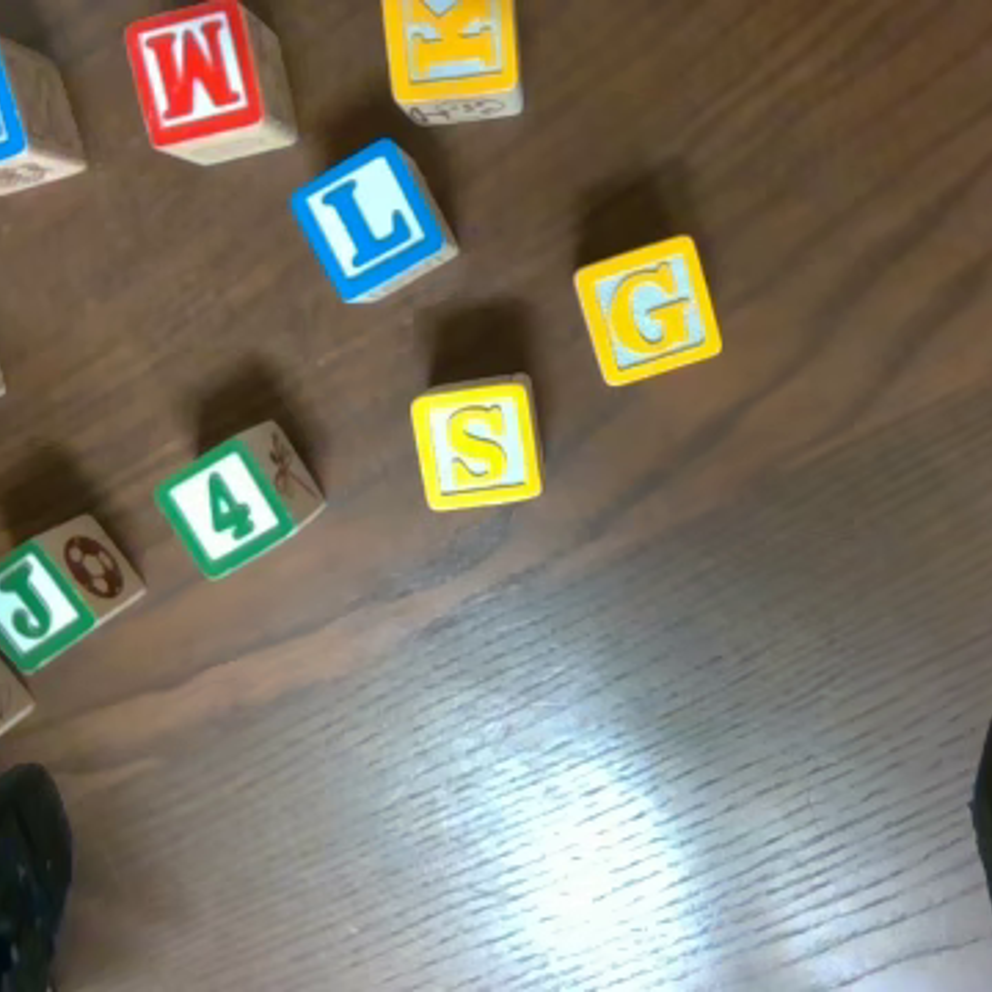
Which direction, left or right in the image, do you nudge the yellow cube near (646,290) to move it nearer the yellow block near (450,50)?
left
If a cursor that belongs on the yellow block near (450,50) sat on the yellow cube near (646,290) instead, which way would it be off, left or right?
right
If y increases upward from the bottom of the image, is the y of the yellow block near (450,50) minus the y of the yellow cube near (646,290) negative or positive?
positive
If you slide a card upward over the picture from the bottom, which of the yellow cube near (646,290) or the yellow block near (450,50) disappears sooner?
the yellow cube
